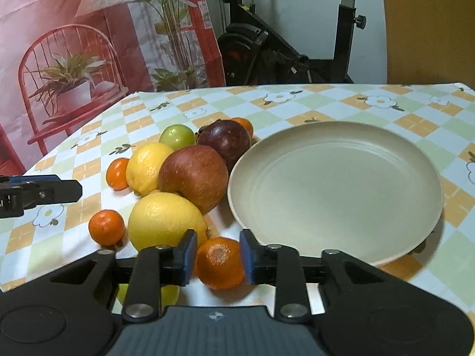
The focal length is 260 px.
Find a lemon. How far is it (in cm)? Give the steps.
Position in the image: (142, 172)
Edge pixels: (135, 192), (156, 142)
Span in the image = sqrt((156 - 135)^2 + (192 - 142)^2) = 54 px
Actual span ≈ 5.9 cm
Depth = focal length * actual span / span in the image = 260 * 5.9 / 54 = 28.4 cm
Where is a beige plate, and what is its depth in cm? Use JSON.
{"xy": [355, 188], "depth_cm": 22.3}
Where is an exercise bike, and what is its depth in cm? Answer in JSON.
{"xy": [256, 55], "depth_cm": 115.7}
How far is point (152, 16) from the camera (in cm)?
96.4
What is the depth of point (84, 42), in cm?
83.3
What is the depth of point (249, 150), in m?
0.27
